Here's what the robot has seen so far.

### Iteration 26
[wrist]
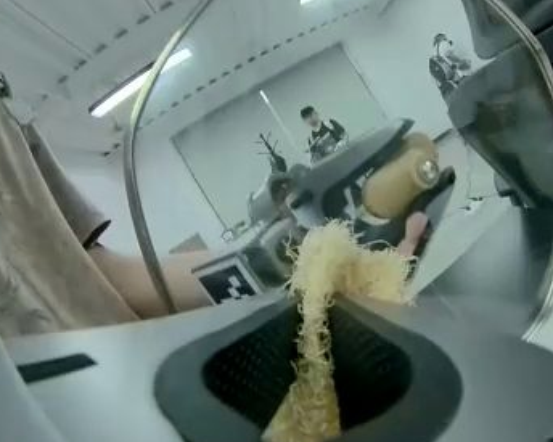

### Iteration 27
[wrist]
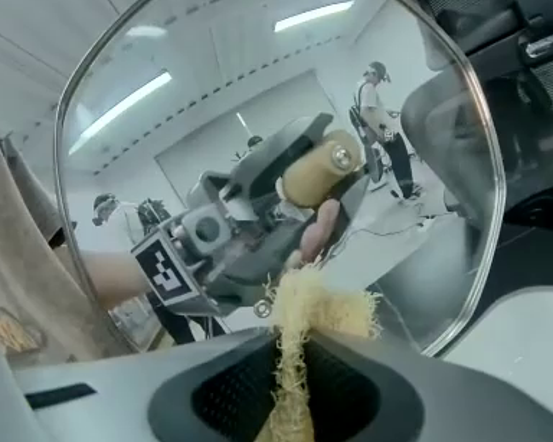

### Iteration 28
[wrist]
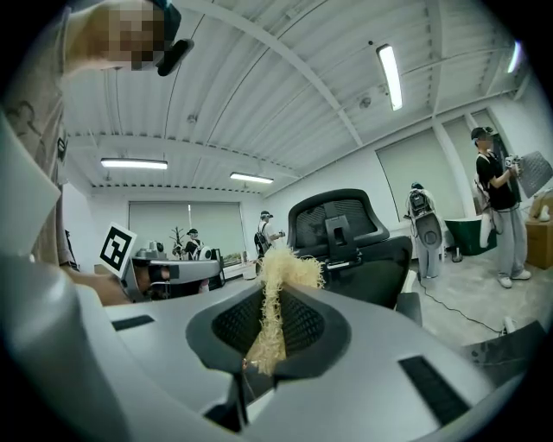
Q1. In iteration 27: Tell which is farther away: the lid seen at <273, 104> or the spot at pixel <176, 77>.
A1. the lid seen at <273, 104>

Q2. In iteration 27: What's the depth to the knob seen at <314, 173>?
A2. 0.14 m

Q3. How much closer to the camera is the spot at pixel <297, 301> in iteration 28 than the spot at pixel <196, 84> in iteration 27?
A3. 2.99 m

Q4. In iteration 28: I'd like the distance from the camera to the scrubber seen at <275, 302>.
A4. 0.10 m

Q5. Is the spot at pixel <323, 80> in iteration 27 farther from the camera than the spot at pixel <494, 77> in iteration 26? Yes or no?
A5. yes

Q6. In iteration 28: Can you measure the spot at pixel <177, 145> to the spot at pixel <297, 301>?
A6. 2.73 m

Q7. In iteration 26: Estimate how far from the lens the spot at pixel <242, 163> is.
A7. 4.08 m

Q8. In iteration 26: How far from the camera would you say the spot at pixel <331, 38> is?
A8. 3.48 m

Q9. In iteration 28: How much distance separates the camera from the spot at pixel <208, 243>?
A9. 3.78 m

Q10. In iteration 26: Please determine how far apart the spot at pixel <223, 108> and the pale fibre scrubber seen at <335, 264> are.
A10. 4.37 m

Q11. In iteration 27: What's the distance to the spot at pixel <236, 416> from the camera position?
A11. 0.07 m

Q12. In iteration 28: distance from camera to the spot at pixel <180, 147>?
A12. 1.81 m

